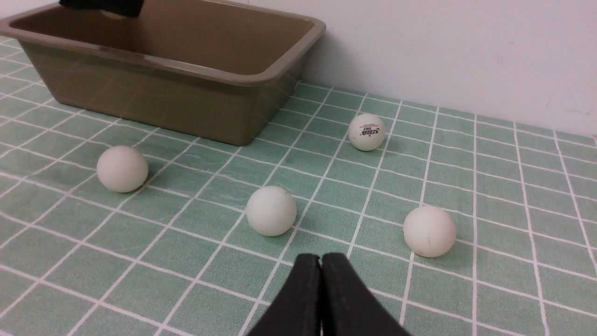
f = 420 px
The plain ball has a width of four centimetres.
